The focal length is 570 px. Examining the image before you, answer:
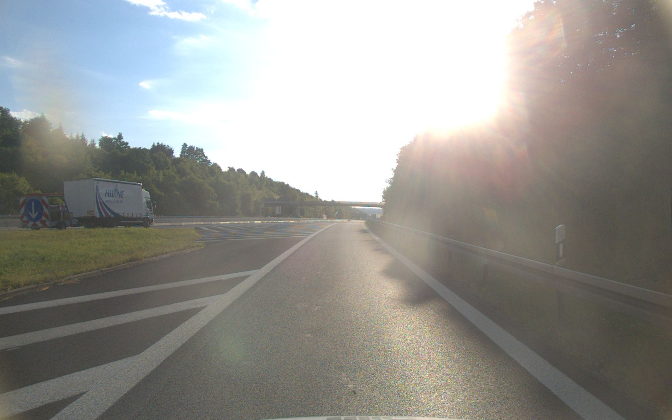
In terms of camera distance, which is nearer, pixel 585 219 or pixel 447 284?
pixel 447 284

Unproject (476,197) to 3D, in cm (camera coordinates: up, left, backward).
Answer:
(45, -743, -3115)

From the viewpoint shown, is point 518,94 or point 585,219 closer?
point 585,219

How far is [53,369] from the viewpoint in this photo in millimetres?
5247

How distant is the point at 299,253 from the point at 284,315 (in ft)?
37.7

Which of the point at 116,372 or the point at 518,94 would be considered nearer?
the point at 116,372

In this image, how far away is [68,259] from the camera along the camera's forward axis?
13.8m

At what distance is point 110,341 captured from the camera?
6.21 meters

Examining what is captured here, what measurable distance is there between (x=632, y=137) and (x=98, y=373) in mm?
12625

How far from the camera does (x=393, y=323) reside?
25.3 ft

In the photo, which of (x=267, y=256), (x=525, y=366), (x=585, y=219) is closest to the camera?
(x=525, y=366)

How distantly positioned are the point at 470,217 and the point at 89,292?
2162 centimetres

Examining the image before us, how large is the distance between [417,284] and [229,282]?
12.7ft

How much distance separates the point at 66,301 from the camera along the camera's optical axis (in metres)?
9.05

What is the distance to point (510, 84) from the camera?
24.2 meters

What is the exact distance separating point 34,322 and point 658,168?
12.8m

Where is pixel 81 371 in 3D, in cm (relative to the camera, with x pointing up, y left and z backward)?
(-144, 238, -517)

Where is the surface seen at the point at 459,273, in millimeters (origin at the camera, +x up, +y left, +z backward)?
(-1483, -2729, -13127)

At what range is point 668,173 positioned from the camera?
13684 millimetres

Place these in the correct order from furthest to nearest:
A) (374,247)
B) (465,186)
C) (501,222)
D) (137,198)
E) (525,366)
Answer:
(137,198) > (465,186) > (374,247) > (501,222) > (525,366)

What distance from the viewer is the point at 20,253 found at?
14.1 m

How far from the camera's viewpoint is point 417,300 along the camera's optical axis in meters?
9.69

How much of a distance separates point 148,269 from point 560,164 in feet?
50.0
